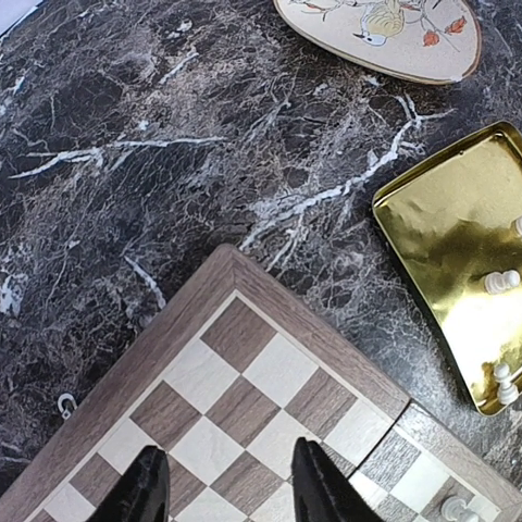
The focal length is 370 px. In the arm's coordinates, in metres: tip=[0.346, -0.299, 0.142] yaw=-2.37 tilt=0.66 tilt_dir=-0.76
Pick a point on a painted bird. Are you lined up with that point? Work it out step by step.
Painted bird: pixel (382, 22)
Going straight down, the gripper lands at: (235, 407)
Gap right in the picture ≈ 0.137 m
Gap up in the picture ≈ 0.295 m
Picture right, in the arm's axes = (cos(yaw), sin(yaw)) = (cos(-2.37), sin(-2.37)) = (-0.717, -0.697)
Picture up, in the arm's axes = (-sin(yaw), cos(yaw)) = (0.697, -0.717)
Move = gap right · picture right + gap up · picture up = 0.137 · (-0.717, -0.697) + 0.295 · (0.697, -0.717) = (0.107, -0.307) m
Target = tip + move = (0.346, -0.299) + (0.107, -0.307) = (0.453, -0.606) m
Distance to move = √(0.107² + (-0.307)²) = 0.325 m
Lined up (within 0.02 m)? 0.325 ≥ 0.02, so no
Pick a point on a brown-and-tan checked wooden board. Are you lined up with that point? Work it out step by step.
Brown-and-tan checked wooden board: pixel (235, 374)
Going straight down, the gripper lands at: (235, 407)
Gap right in the picture ≈ 0.000 m
Gap up in the picture ≈ 0.018 m
Picture right, in the arm's axes = (cos(yaw), sin(yaw)) = (cos(-2.37), sin(-2.37)) = (-0.717, -0.697)
Picture up, in the arm's axes = (-sin(yaw), cos(yaw)) = (0.697, -0.717)
Move = gap right · picture right + gap up · picture up = 0.000 · (-0.717, -0.697) + 0.018 · (0.697, -0.717) = (0.013, -0.013) m
Target = tip + move = (0.346, -0.299) + (0.013, -0.013) = (0.359, -0.312) m
Distance to move = √(0.013² + (-0.013)²) = 0.018 m
Lined up (within 0.02 m)? 0.018 < 0.02, so yes
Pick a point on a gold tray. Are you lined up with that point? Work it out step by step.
Gold tray: pixel (445, 214)
Going straight down, the gripper lands at: (235, 407)
Gap right in the picture ≈ 0.151 m
Gap up in the picture ≈ 0.117 m
Picture right, in the arm's axes = (cos(yaw), sin(yaw)) = (cos(-2.37), sin(-2.37)) = (-0.717, -0.697)
Picture up, in the arm's axes = (-sin(yaw), cos(yaw)) = (0.697, -0.717)
Move = gap right · picture right + gap up · picture up = 0.151 · (-0.717, -0.697) + 0.117 · (0.697, -0.717) = (-0.027, -0.189) m
Target = tip + move = (0.346, -0.299) + (-0.027, -0.189) = (0.319, -0.488) m
Distance to move = √((-0.027)² + (-0.189)²) = 0.191 m
Lined up (within 0.02 m)? 0.191 ≥ 0.02, so no
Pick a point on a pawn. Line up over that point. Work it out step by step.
Pawn: pixel (508, 392)
Going straight down, the gripper lands at: (235, 407)
Gap right in the picture ≈ 0.185 m
Gap up in the picture ≈ -0.011 m, ignoring height (the point only appears above the landing spot because of the viewpoint)
Picture right, in the arm's axes = (cos(yaw), sin(yaw)) = (cos(-2.37), sin(-2.37)) = (-0.717, -0.697)
Picture up, in the arm's axes = (-sin(yaw), cos(yaw)) = (0.697, -0.717)
Move = gap right · picture right + gap up · picture up = 0.185 · (-0.717, -0.697) + (-0.011) · (0.697, -0.717) = (-0.140, -0.121) m
Target = tip + move = (0.346, -0.299) + (-0.140, -0.121) = (0.206, -0.420) m
Distance to move = √((-0.140)² + (-0.121)²) = 0.185 m
Lined up before moving (within 0.02 m)? 0.185 ≥ 0.02, so no
